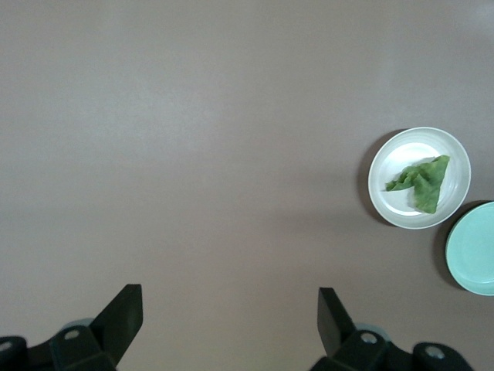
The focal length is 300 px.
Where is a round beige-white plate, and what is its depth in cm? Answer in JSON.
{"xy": [415, 146], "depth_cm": 57.6}
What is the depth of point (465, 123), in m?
0.579
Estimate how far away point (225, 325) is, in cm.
63.8
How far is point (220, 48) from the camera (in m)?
0.557
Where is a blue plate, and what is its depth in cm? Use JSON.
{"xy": [471, 239], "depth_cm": 60.7}
